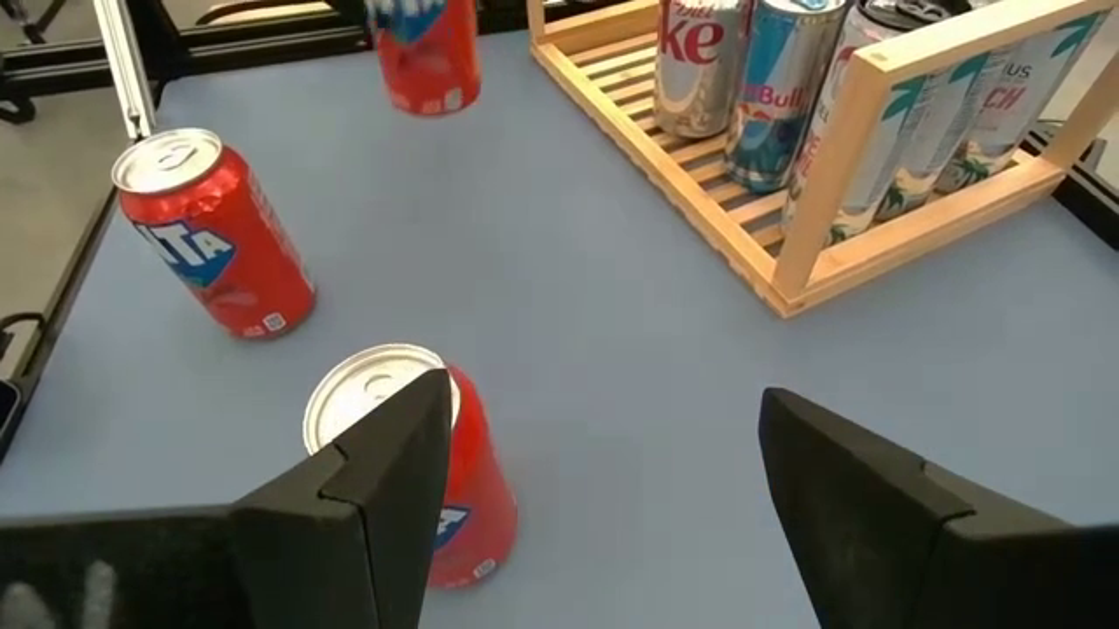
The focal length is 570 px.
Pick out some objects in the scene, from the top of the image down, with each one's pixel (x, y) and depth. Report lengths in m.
1. blue Red Bull can: [791, 42], 0.344 m
2. silver Coke can: [700, 42], 0.410 m
3. wooden crate: [602, 58], 0.573 m
4. red soda can: [430, 65], 0.348 m
5. red soda can: [194, 200], 0.287 m
6. red soda can: [476, 530], 0.228 m

